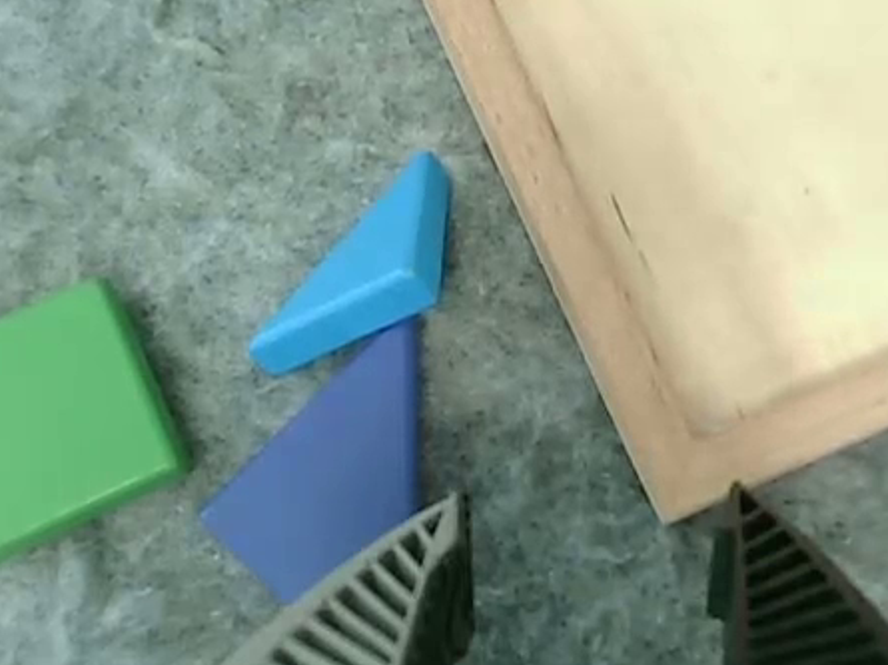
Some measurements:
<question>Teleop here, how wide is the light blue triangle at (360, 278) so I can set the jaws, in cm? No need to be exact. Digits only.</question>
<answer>2</answer>
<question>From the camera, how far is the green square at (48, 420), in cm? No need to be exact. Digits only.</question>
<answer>14</answer>
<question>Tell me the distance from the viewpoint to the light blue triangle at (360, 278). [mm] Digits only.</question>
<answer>152</answer>
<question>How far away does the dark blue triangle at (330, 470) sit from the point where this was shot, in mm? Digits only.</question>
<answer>149</answer>
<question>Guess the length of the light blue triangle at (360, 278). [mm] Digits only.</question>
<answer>39</answer>
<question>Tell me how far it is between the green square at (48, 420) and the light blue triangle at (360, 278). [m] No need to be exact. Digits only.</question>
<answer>0.05</answer>
